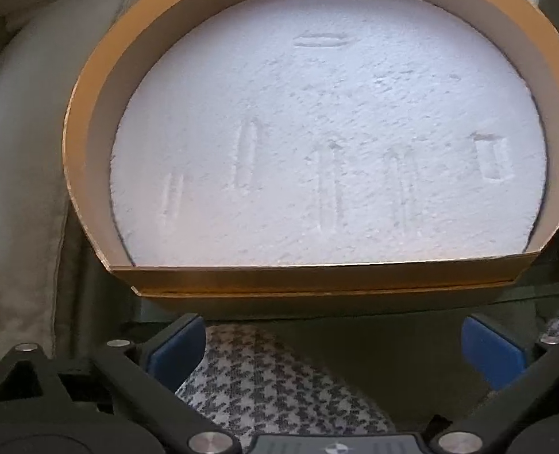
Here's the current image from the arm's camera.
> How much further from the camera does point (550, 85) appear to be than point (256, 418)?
2 in
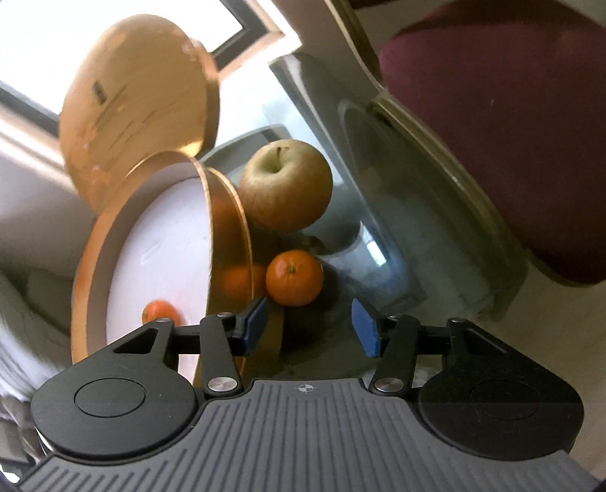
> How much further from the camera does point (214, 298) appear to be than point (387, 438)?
5 in
